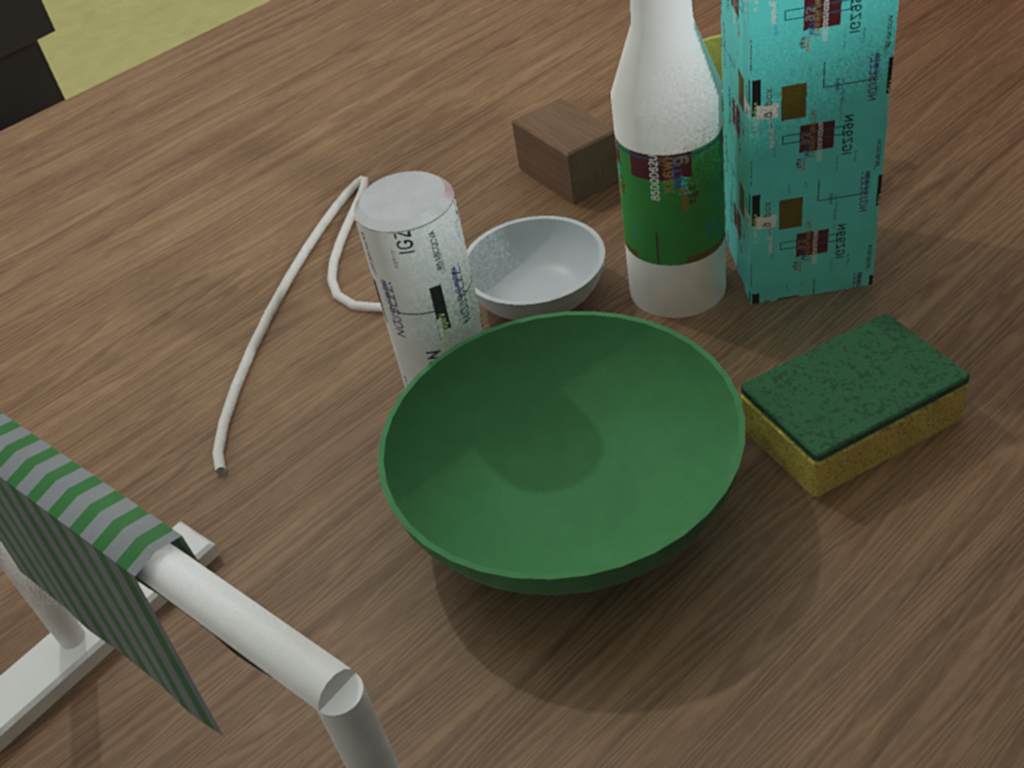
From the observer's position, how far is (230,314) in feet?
2.42

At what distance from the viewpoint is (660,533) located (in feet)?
1.76

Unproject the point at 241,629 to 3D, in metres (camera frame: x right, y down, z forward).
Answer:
(-0.070, 0.063, 0.282)

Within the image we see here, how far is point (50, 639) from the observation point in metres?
0.54

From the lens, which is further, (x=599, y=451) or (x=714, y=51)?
(x=714, y=51)

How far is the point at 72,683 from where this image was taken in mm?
531

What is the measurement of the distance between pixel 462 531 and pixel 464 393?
0.279 ft

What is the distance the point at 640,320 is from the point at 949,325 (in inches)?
7.31

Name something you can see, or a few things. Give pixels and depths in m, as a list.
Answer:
- sponge (853, 403): 0.549 m

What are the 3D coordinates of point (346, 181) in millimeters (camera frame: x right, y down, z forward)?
(-128, -156, 843)

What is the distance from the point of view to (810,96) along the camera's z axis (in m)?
0.57

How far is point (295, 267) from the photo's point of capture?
759 millimetres

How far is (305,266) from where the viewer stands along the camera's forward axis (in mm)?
767

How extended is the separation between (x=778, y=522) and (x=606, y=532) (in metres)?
0.09

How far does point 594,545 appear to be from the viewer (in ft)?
1.79

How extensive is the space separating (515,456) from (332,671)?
0.33m

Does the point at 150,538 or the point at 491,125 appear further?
the point at 491,125

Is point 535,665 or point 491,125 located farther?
point 491,125
